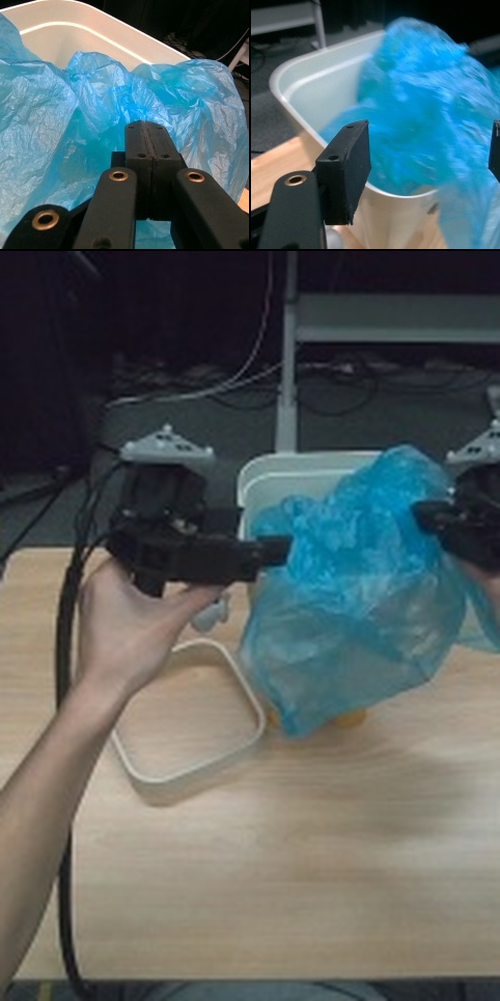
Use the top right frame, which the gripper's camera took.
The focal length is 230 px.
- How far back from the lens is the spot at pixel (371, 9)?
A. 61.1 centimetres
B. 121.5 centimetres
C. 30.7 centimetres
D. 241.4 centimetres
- D
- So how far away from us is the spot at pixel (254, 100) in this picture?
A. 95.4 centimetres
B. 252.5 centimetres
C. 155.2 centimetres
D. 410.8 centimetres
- C
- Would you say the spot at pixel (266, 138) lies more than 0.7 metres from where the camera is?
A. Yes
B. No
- A
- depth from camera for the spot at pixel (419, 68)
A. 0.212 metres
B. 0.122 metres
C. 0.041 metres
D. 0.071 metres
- A
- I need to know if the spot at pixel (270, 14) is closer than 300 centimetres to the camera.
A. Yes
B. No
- A
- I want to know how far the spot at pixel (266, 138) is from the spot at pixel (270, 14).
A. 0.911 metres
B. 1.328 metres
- A
